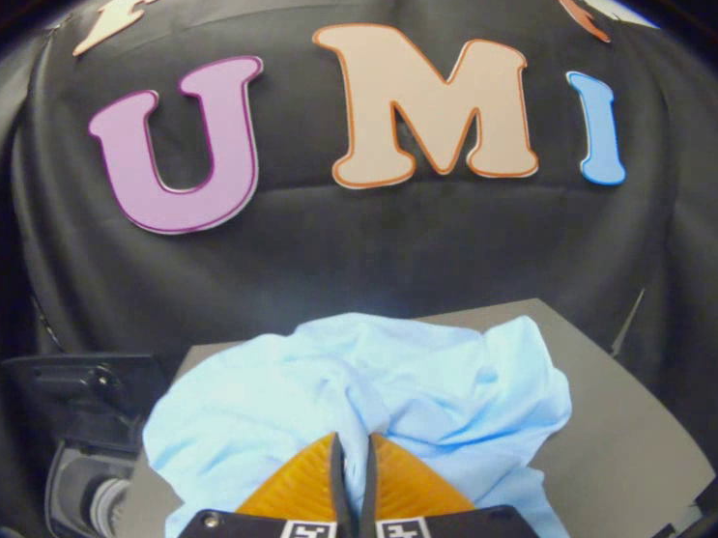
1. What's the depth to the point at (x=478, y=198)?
44.9 centimeters.
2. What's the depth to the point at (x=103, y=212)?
39.8 centimeters.
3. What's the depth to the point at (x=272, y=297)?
49.3 centimeters.
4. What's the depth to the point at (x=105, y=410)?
27.0 centimeters.
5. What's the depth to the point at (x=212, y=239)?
44.3 centimeters.
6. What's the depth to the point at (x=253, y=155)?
38.1 centimeters.
